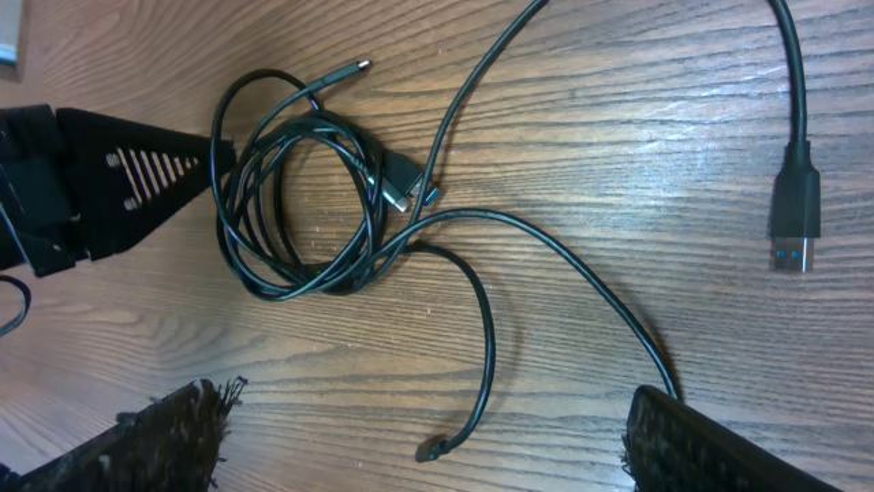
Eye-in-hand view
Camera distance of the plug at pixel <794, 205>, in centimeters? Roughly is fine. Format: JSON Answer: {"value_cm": 17}
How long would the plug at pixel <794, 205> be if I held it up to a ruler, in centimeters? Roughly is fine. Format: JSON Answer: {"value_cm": 5}
